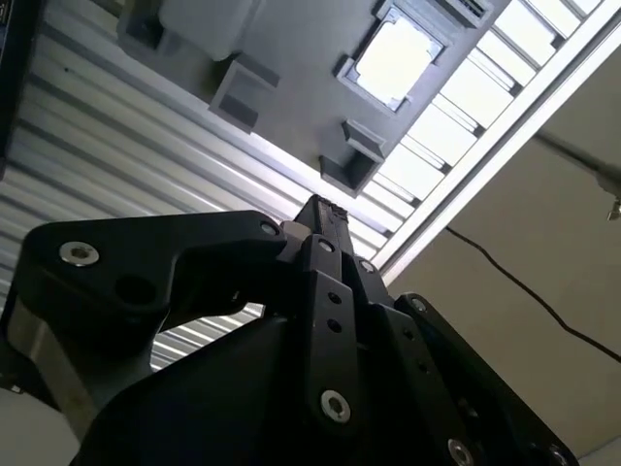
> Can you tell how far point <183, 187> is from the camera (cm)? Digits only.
33.9
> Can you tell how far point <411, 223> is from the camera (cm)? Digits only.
36.1
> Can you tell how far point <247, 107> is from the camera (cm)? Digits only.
29.6
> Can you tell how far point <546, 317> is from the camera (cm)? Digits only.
150.1
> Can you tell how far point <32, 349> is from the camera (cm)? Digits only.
7.2
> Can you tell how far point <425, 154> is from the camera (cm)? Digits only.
32.7
